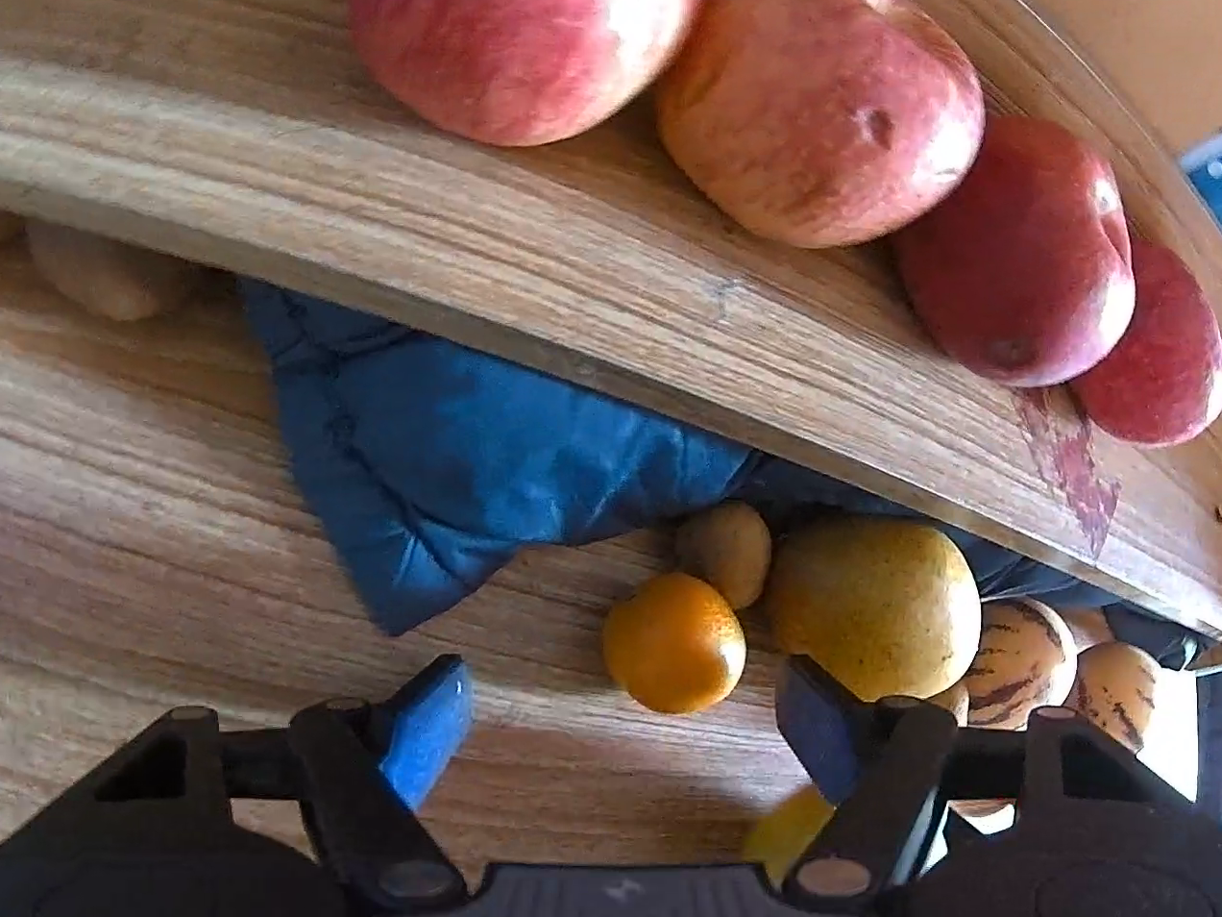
**Question:** If a gripper meant to grasp the leftmost of the striped melon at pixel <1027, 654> or the orange at pixel <674, 645> in the image slipped onto the other one, which did it end up grasping?
**Answer:** The striped melon

**Question:** Which horizontal direction in the camera image points from the orange at pixel <674, 645> toward the striped melon: left or right?
**Answer:** Right

**Question:** Would the tray at pixel <109, 37> have to move leftward in the picture to reach its centre?
**Answer:** No

